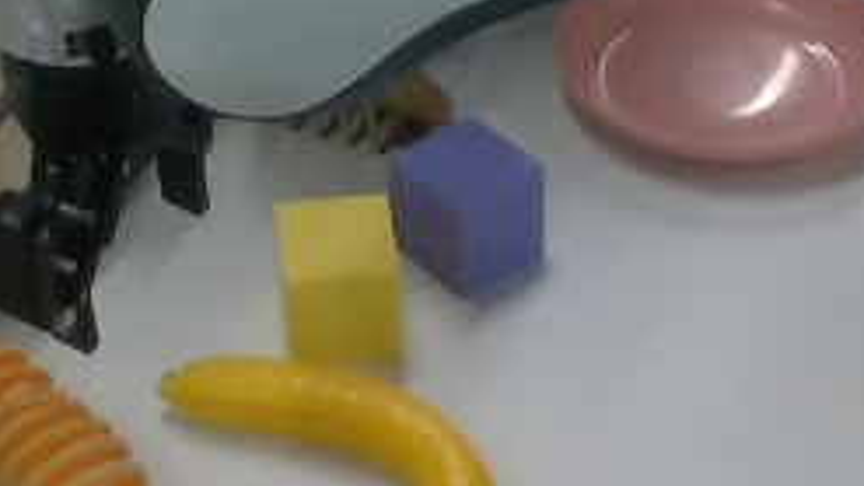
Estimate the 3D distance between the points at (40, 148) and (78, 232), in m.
0.05
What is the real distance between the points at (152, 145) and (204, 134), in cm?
4.3
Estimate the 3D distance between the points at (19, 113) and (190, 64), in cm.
20.1
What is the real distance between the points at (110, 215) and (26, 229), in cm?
4.8
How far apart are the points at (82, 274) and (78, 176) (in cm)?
5.0
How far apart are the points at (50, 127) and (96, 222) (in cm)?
5.7
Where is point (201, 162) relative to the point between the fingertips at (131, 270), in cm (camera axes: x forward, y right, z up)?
-0.3, 3.0, 4.7
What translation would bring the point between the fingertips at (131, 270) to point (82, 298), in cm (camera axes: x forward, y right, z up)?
-6.2, -1.9, -0.1
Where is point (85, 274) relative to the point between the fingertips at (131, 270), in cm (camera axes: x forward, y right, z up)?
-6.4, -1.7, 0.9
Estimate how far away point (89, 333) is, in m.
0.88
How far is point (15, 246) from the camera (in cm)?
81.3
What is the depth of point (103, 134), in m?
0.80
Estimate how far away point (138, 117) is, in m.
0.80
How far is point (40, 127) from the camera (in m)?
0.81
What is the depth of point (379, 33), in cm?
61.9
